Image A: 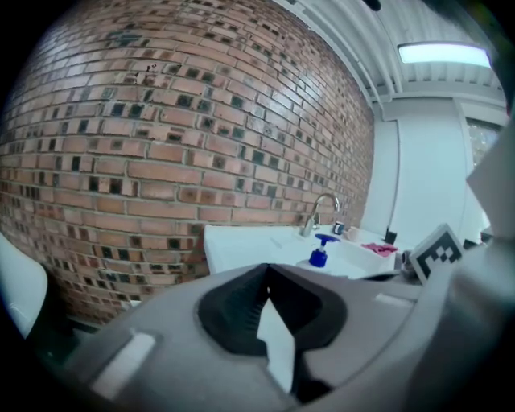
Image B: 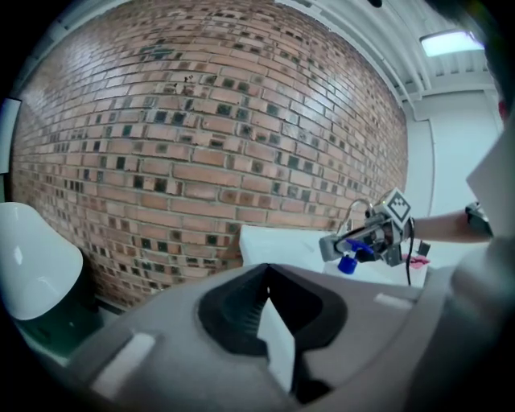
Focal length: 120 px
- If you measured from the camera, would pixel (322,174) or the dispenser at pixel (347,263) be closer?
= dispenser at pixel (347,263)
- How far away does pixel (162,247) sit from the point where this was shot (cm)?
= 39
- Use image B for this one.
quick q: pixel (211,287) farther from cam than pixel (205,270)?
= no
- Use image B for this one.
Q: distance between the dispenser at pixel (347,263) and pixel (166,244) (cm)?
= 57
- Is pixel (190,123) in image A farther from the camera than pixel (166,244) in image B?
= no
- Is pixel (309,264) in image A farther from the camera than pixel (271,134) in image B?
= no
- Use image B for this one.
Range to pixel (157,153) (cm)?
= 32
